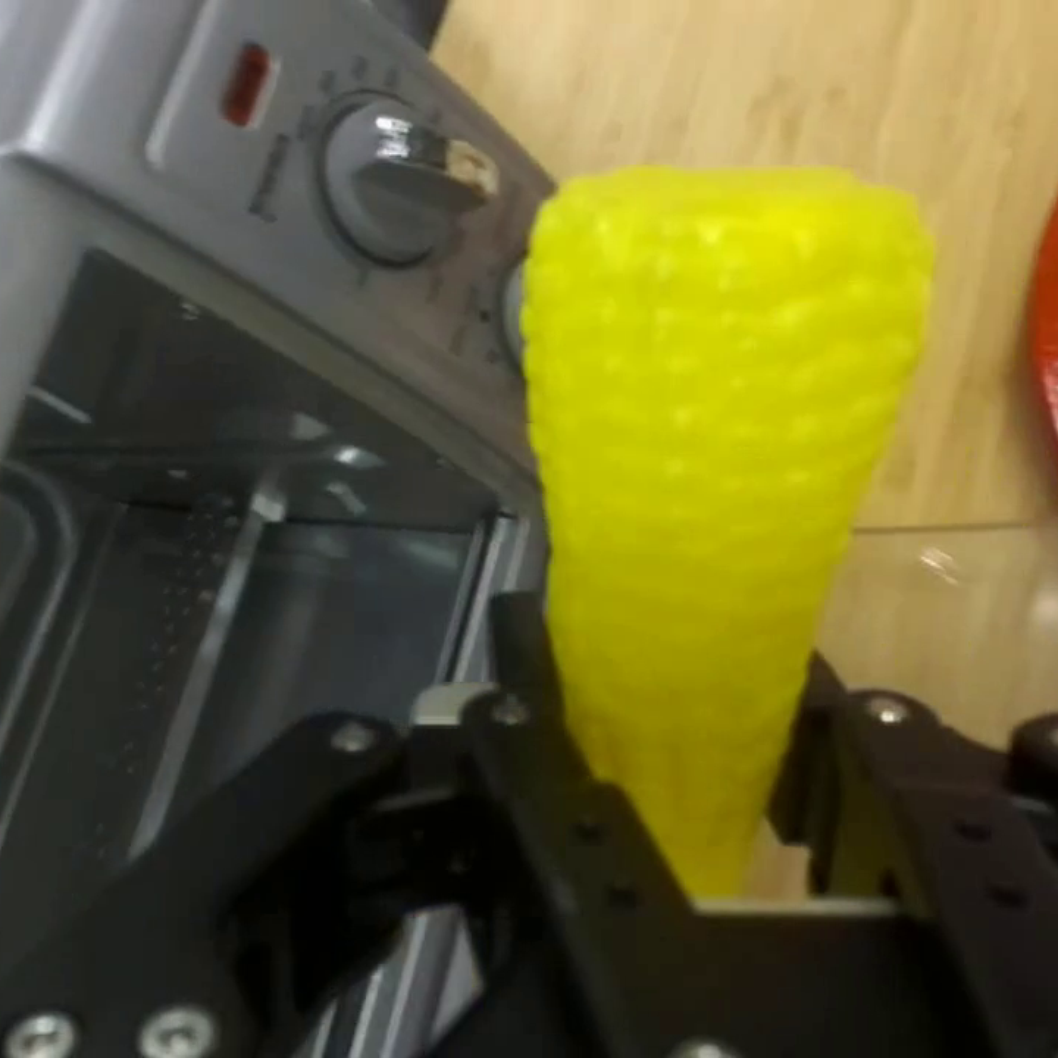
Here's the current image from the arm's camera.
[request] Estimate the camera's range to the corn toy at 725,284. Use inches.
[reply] The depth of the corn toy at 725,284 is 4.2 in.
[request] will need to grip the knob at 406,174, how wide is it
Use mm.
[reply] To fit around the knob at 406,174, the fingers should spread 34 mm.
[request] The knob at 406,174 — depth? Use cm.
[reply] In camera coordinates, the knob at 406,174 has a depth of 25.6 cm.
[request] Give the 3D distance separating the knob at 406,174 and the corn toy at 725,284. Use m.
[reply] The distance separating the knob at 406,174 and the corn toy at 725,284 is roughly 0.167 m.
